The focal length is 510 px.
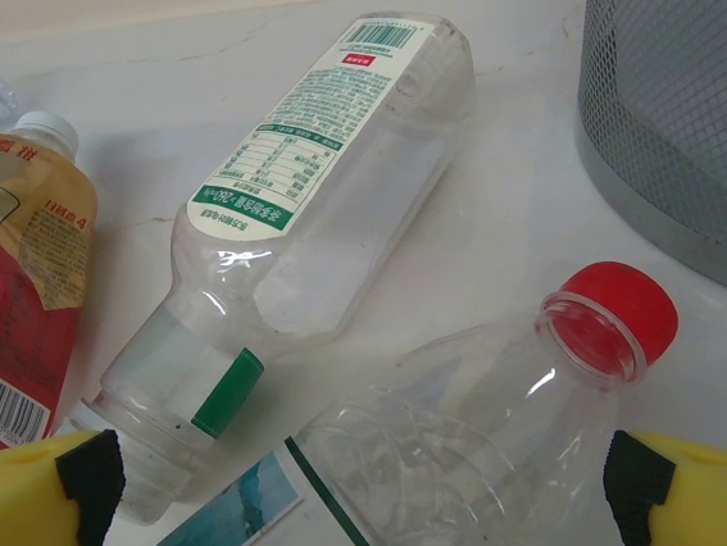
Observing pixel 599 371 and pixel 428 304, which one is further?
pixel 428 304

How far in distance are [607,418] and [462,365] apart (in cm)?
4.7

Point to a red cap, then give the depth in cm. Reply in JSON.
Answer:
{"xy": [623, 309], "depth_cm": 13.2}

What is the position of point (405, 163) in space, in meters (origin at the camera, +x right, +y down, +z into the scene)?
(0.017, -0.043, 0.199)

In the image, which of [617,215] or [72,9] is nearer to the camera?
[617,215]

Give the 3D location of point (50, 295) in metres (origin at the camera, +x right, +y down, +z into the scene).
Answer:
(-0.124, 0.009, 0.197)

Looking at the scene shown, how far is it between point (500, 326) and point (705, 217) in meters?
0.082

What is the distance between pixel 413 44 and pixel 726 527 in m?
0.173

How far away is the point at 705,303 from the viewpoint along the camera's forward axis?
17.4 centimetres

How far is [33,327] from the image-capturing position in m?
0.184

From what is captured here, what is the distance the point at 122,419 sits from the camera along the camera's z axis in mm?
136

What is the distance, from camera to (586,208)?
210mm

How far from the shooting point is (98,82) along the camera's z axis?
0.372 m

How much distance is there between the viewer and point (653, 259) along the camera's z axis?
0.620 feet

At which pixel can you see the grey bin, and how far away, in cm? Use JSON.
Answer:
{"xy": [681, 113], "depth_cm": 16.5}

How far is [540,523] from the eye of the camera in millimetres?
141

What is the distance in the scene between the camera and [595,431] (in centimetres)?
15.4

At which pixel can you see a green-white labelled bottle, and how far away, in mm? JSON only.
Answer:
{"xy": [323, 190], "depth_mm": 158}

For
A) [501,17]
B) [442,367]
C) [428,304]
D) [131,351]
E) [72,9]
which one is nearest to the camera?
[131,351]

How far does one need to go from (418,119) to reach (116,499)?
0.159 metres
